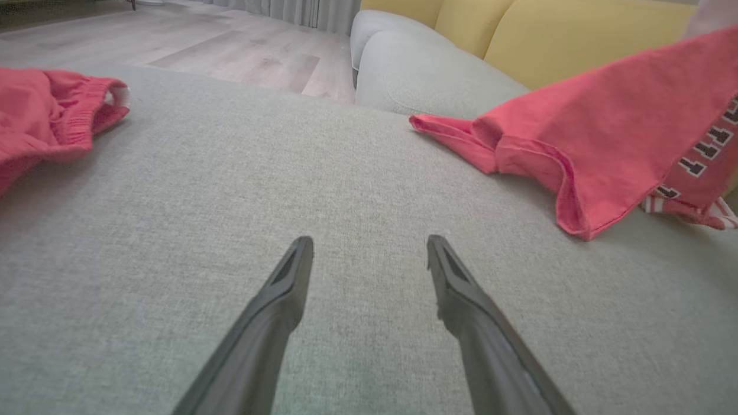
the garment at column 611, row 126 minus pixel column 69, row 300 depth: 12.5cm
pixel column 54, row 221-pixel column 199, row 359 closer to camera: pixel column 199, row 359
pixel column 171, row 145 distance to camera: 21.3cm
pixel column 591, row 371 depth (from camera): 14.6cm
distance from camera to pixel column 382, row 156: 26.2cm
